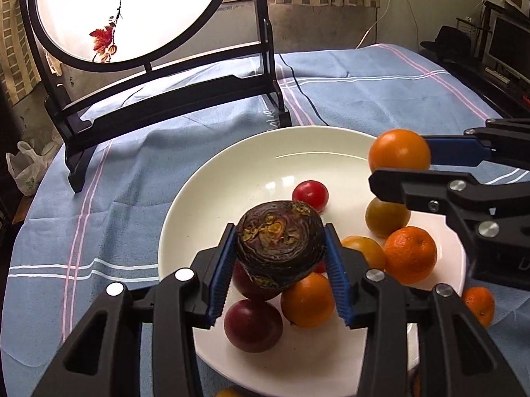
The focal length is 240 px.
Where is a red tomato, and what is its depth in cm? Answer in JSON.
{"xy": [309, 191], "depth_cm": 20.1}
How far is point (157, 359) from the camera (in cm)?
4.0
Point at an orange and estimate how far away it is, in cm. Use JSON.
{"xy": [410, 249], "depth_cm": 14.3}
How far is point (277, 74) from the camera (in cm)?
44.3
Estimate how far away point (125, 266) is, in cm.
18.6
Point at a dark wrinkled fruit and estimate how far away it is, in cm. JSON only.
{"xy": [281, 237], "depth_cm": 10.3}
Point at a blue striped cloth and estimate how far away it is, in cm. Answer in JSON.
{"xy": [85, 240], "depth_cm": 20.3}
